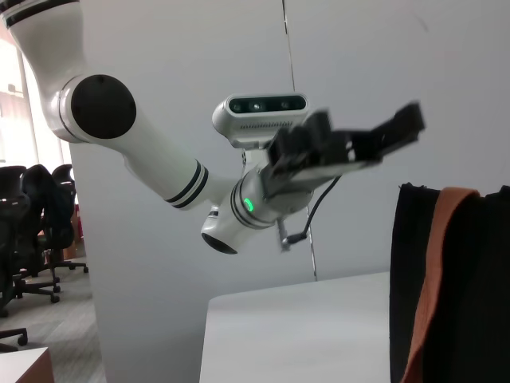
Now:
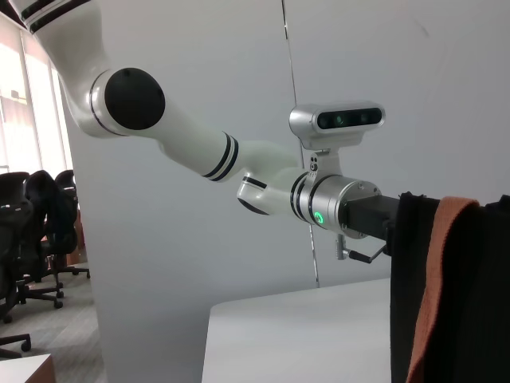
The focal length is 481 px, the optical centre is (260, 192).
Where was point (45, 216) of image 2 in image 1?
[42, 211]
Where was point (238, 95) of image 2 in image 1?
[237, 89]
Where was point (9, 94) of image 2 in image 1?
[6, 88]
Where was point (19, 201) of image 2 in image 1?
[16, 195]
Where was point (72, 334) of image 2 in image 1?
[69, 329]
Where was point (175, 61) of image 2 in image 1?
[174, 55]
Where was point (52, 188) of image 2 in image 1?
[49, 183]
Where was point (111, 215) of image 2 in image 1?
[109, 208]
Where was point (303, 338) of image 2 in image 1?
[300, 331]
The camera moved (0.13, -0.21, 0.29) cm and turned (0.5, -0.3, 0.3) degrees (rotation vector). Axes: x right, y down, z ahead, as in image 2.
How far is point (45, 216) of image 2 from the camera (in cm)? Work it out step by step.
Match in image 1: (42, 211)
Lens distortion: small
Without the rotation = (42, 211) rotated by (-0.5, 0.3, -0.3) degrees = (45, 216)
Parallax in x = 45 - 45 = 0 px, too small to triangulate
Depth ~ 387.8 cm
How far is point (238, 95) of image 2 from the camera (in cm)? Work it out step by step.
Match in image 1: (237, 89)
Lens distortion: small
Without the rotation = (237, 89) rotated by (-0.5, 0.3, -0.3) degrees = (239, 94)
Parallax in x = 239 - 238 = 1 px, too small to triangulate
Depth ~ 83.0 cm
